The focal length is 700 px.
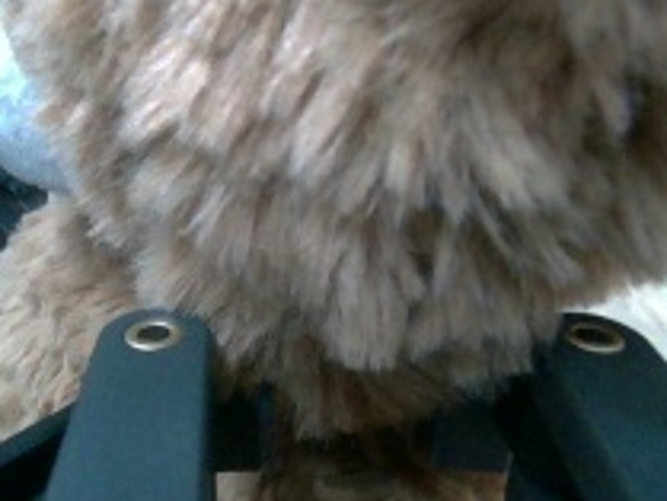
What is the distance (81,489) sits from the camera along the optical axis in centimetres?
5.3

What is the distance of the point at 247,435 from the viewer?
3.29 inches

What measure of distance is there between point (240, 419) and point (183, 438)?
25mm

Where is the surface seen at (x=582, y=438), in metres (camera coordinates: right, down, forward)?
(0.022, 0.017, 0.065)

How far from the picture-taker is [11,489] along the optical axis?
65 millimetres

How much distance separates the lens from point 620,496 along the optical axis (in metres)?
0.058

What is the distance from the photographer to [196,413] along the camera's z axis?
0.062 meters

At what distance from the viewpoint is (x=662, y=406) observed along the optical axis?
67 mm

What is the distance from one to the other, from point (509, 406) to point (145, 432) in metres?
0.042

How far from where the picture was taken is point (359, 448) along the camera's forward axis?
0.291 feet

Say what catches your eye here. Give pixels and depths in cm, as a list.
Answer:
- fur (387, 55): 5.8 cm

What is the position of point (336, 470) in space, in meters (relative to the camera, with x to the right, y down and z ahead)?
(0.000, 0.027, 0.089)

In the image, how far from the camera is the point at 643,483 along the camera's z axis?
0.058 m

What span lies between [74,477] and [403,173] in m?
0.036
